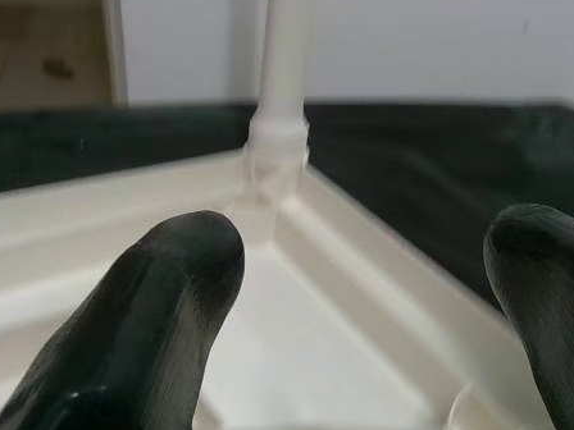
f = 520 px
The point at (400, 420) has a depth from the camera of 25 cm.
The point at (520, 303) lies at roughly 9 cm from the camera.
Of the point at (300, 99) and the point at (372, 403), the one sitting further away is the point at (300, 99).
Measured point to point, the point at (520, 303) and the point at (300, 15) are 28 cm apart.
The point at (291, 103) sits 36 cm from the camera.
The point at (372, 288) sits 32 cm from the camera.
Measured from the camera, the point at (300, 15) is 33 cm away.
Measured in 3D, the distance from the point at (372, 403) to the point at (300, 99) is 20 cm.
